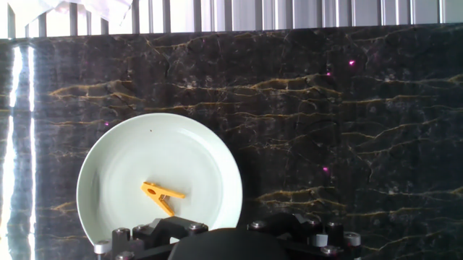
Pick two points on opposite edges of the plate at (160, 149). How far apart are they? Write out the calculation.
True size ≈ 19.0 cm
Edge pixels: (77, 184), (236, 165)
Size in pixels = √((236 − 77)² + (184 − 165)²) = 160 px
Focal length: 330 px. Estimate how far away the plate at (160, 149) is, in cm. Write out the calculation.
Distance from the camera = focal length × true size / size in pixels = 330 × 19.0 / 160 = 39.2 cm
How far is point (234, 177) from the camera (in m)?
0.402
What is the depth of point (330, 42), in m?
0.427
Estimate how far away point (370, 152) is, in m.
0.428
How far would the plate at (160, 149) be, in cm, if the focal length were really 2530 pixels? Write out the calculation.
Distance from the camera = focal length × true size / size in pixels = 2530 × 19.0 / 160 = 300.4 cm
